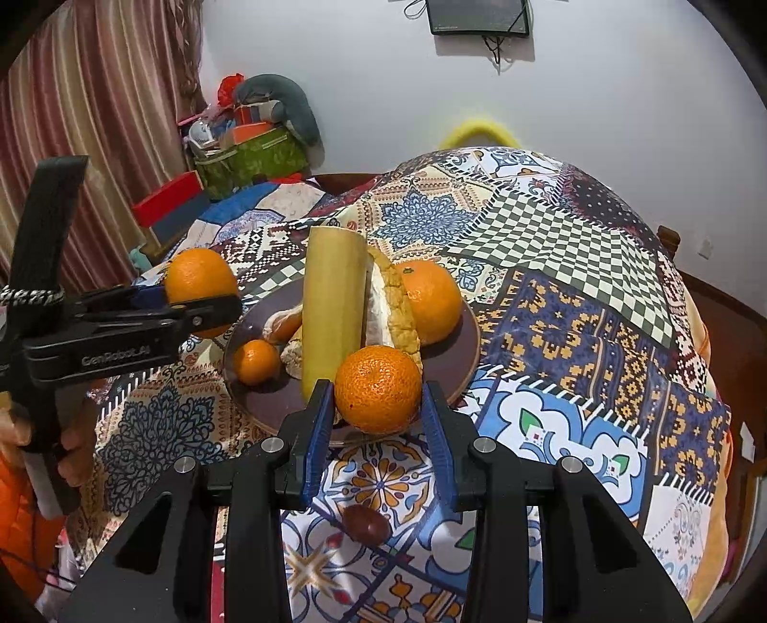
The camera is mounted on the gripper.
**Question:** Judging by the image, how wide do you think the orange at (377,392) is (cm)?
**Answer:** 3.4cm

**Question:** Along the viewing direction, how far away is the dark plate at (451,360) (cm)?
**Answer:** 19.0cm

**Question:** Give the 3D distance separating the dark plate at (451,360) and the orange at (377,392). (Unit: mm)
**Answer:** 97mm

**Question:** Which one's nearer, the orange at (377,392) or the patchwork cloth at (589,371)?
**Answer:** the orange

